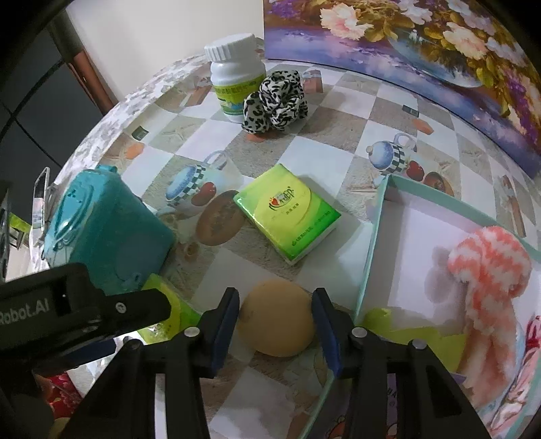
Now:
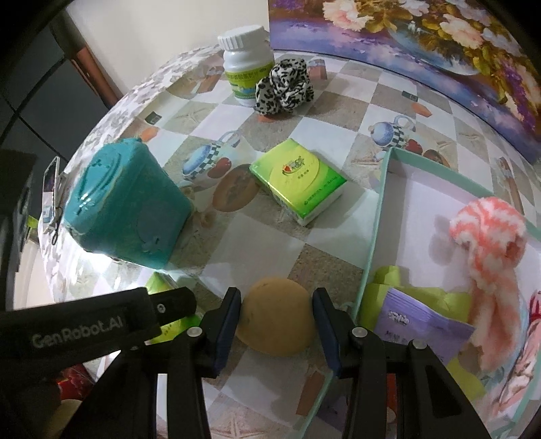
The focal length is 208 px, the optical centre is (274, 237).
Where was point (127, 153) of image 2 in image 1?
[99, 186]
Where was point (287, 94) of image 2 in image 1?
[278, 110]
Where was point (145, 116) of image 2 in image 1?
[132, 130]
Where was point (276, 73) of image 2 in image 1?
[267, 87]
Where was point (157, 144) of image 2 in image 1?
[142, 162]
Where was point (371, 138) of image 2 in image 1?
[369, 161]
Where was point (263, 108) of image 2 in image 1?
[252, 126]
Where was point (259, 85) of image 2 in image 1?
[247, 101]
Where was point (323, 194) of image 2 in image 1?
[314, 233]
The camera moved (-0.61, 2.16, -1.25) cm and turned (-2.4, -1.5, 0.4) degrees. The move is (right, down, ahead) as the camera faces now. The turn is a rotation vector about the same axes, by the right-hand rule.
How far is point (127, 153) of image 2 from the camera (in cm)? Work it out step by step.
Match in image 1: (99, 186)
Lens distortion: too large to triangulate
Estimated depth ≈ 10.0 cm
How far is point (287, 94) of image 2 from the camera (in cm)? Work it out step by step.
Match in image 1: (278, 110)
Lens distortion: too large to triangulate
Estimated depth ≈ 17.2 cm
